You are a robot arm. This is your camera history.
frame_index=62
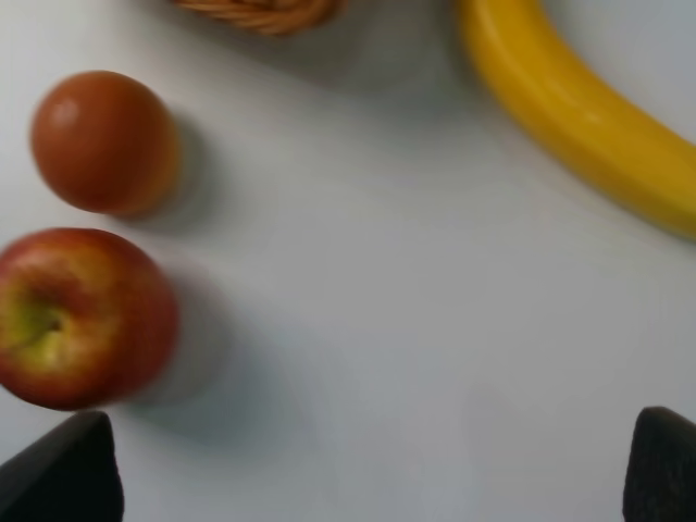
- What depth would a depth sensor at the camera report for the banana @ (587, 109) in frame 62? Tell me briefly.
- Close to 11.5 in.
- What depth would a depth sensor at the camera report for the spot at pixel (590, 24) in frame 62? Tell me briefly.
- Roughly 13.1 in from the viewpoint.
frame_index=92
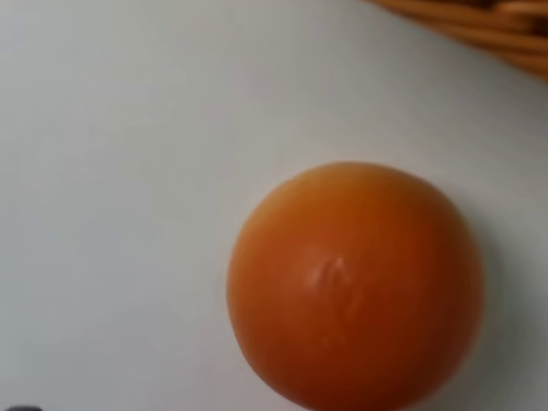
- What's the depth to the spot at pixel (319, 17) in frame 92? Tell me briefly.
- 8.2 in from the camera.
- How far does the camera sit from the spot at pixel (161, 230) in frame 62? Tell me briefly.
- I'd say 13.3 in.
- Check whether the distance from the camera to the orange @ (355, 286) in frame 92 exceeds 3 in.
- yes
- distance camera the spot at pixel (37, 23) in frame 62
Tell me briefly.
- Around 13.7 in.
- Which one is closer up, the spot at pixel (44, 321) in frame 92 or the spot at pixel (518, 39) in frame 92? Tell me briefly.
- The spot at pixel (518, 39) in frame 92 is closer.
